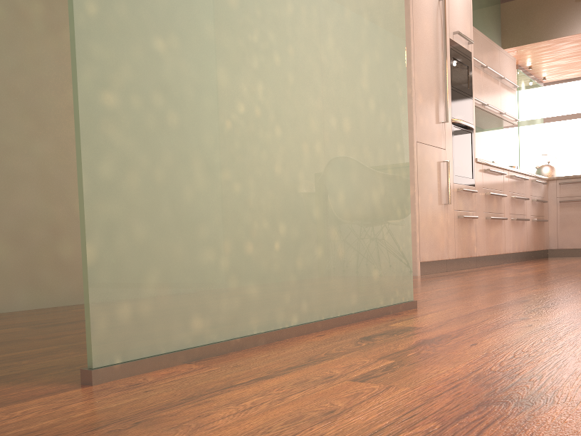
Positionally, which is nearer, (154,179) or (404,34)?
(154,179)

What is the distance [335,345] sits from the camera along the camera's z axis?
1.40 metres

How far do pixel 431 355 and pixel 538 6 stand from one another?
7.72m

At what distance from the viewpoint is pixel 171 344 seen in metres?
1.24

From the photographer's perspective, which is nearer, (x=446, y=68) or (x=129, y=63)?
(x=129, y=63)

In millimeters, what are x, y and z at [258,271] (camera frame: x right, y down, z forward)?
(-76, 127, 1477)

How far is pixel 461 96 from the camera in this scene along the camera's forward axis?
16.3 ft

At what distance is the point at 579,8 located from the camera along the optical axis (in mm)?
7580

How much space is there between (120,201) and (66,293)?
186cm

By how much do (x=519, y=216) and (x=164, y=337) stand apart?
5482 millimetres

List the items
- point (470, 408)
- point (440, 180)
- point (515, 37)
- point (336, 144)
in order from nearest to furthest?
1. point (470, 408)
2. point (336, 144)
3. point (440, 180)
4. point (515, 37)

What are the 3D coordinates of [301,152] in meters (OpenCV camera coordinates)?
(0.03, -0.17, 1.65)

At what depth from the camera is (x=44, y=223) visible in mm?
2794

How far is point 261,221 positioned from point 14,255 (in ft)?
5.27

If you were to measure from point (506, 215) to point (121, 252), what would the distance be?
517 cm

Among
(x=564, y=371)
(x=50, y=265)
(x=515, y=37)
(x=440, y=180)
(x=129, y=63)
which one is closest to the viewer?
(x=564, y=371)

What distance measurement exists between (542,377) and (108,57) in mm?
935

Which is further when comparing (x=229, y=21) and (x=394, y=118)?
(x=394, y=118)

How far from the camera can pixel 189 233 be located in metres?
1.30

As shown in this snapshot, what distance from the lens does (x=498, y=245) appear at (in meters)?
5.57

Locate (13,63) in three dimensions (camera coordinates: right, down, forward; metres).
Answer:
(-1.16, -0.64, 2.74)

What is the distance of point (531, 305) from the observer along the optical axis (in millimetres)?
2094

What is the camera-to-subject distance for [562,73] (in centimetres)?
931
